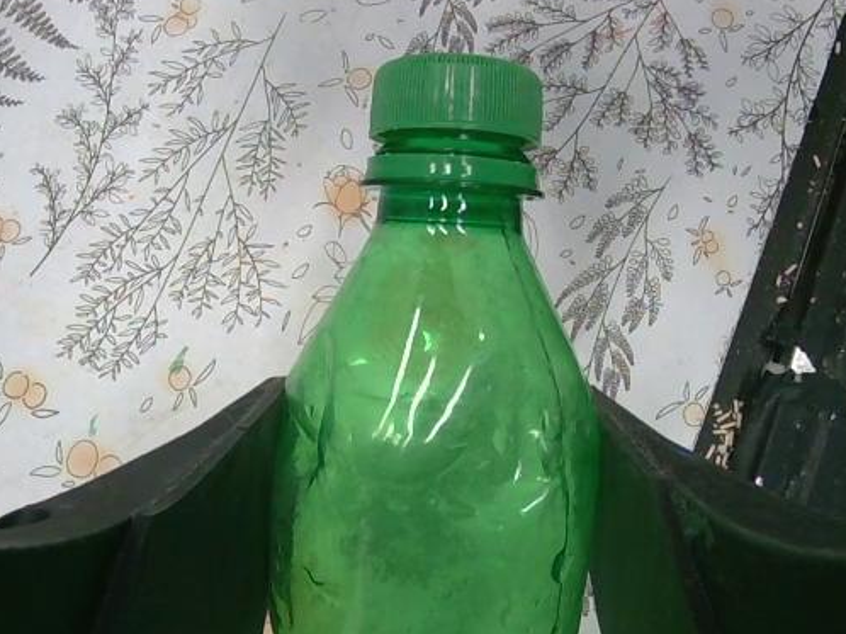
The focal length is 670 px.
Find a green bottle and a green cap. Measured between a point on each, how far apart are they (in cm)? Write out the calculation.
Green bottle: at (437, 490), depth ≈ 9.6 cm
Green cap: at (428, 90), depth ≈ 10.6 cm
Gap across the image ≈ 6.1 cm
Depth gap = 10.6 − 9.6 = 1.0 cm
Distance = √(gap across the image² + depth gap²) = √(6.1² + 1.0²) = 6.2 cm
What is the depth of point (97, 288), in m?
0.242
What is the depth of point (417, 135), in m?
0.108
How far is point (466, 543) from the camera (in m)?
0.096
